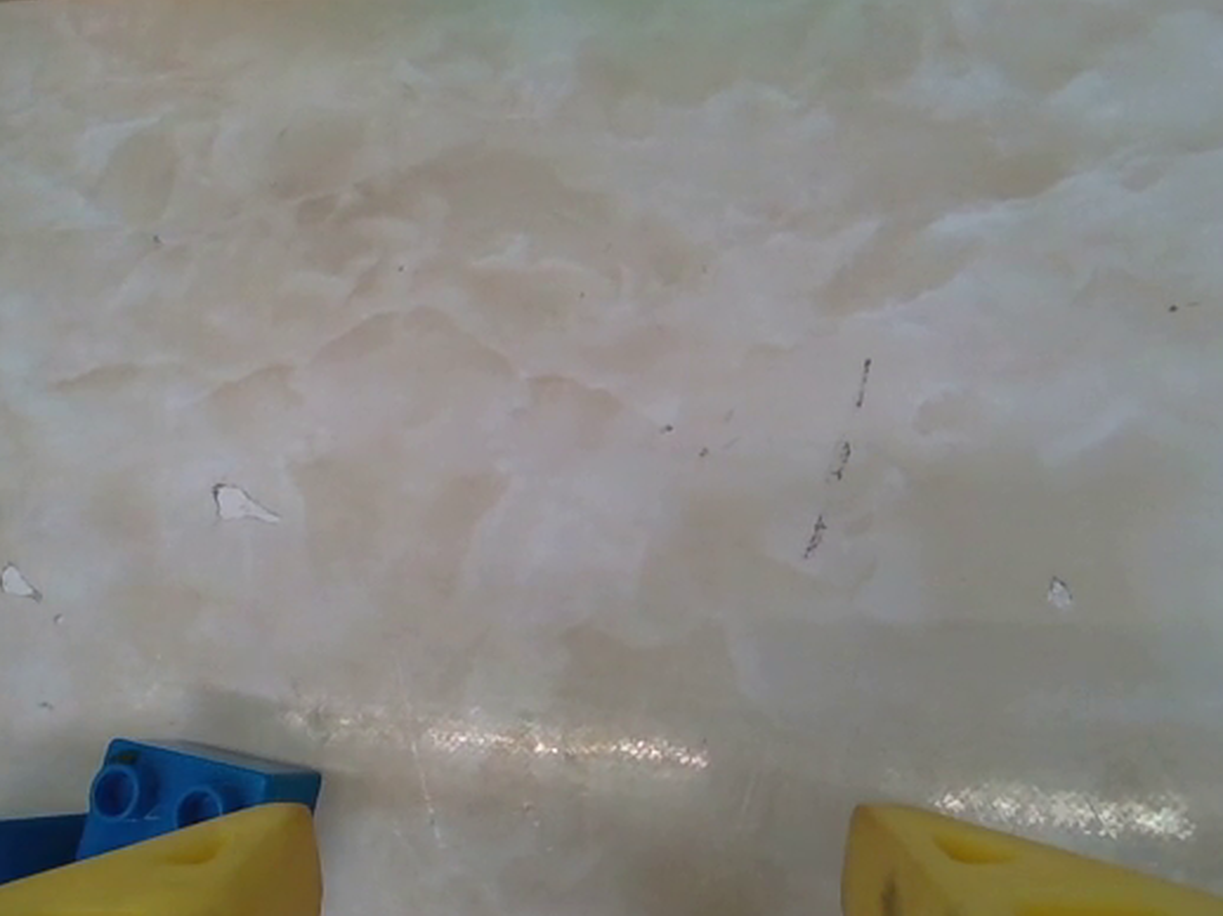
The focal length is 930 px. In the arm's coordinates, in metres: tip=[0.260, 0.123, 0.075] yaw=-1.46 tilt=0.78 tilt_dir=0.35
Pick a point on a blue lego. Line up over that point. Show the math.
Blue lego: pixel (154, 787)
Where the gripper would land: (669, 826)
Error right in the picture ≈ -0.083 m
Error up in the picture ≈ 0.006 m
Picture right, in the arm's axes = (cos(yaw), sin(yaw)) = (cos(-1.46), sin(-1.46)) = (0.111, -0.994)
Picture up, in the arm's axes = (-sin(yaw), cos(yaw)) = (0.994, 0.111)
Move = error right * picture right + error up * picture up = -0.083 * (0.111, -0.994) + 0.006 * (0.994, 0.111) = (-0.003, 0.083) m
Goal = tip + move = (0.260, 0.123) + (-0.003, 0.083) = (0.257, 0.206) m
Length of the move = sqrt((-0.003)^2 + 0.083^2) = 0.083 m
Lined up already (within 0.02 m)? 0.083 >= 0.02, so no
